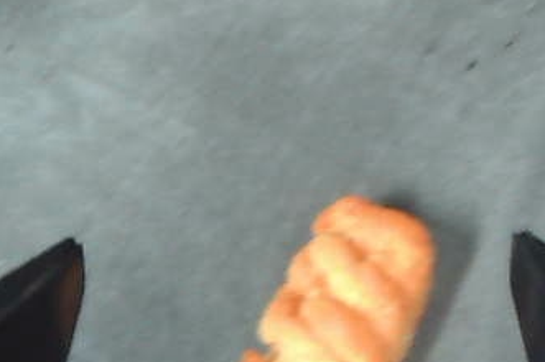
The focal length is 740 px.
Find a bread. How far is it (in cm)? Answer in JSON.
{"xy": [340, 323], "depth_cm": 29.8}
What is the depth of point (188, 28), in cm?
44.6
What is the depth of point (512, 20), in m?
0.38
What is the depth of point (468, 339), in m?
0.31
